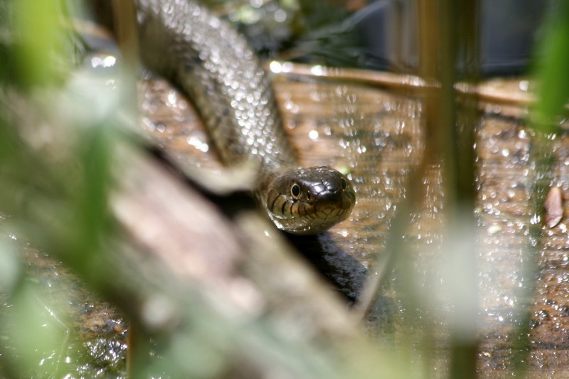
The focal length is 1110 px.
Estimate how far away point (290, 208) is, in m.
0.356
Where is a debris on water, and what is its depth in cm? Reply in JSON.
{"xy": [553, 207], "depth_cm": 35.3}
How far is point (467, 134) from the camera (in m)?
0.197
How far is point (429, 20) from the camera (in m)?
0.198
